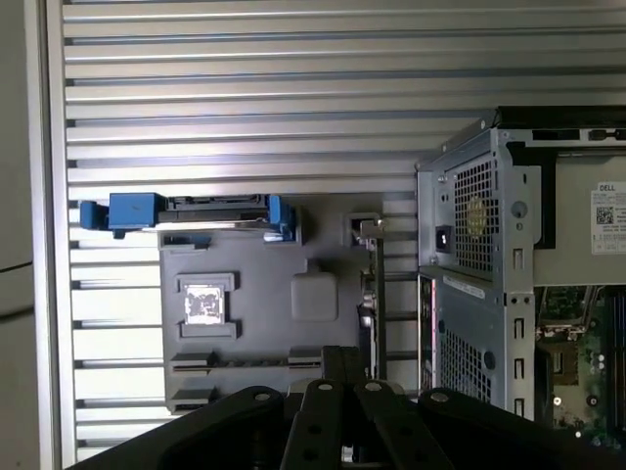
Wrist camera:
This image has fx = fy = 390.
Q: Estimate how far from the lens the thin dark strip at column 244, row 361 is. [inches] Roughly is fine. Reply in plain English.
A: Relative to the camera, the thin dark strip at column 244, row 361 sits at a depth of 15 in.
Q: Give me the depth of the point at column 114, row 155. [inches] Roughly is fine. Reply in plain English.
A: The camera is separated from the point at column 114, row 155 by 15 in.
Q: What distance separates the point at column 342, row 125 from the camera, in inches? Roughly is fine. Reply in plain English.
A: The depth at the point at column 342, row 125 is 15 in.
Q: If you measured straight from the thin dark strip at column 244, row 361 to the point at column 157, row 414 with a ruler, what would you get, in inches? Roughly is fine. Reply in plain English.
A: The direct distance between the thin dark strip at column 244, row 361 and the point at column 157, row 414 works out to 4 in.
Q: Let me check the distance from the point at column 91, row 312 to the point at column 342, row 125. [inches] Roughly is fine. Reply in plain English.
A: The distance from the point at column 91, row 312 to the point at column 342, row 125 is 12 in.
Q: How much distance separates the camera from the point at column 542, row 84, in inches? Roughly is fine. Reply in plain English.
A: The distance between the lens and the point at column 542, row 84 is 15 in.
